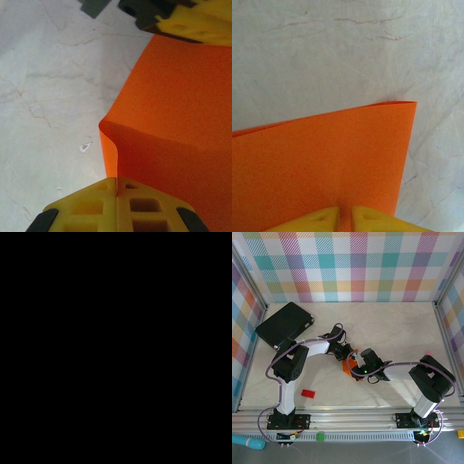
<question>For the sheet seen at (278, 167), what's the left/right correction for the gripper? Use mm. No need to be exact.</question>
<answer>left 20</answer>
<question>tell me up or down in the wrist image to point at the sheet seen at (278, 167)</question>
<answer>up</answer>
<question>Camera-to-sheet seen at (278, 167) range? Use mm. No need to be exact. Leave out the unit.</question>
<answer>65</answer>
